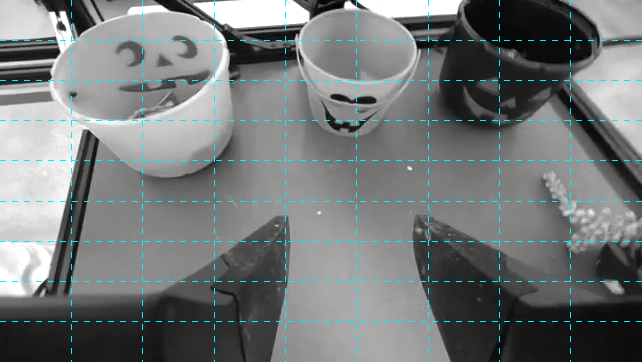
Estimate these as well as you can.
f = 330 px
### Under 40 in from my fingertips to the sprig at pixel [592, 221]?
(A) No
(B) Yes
B

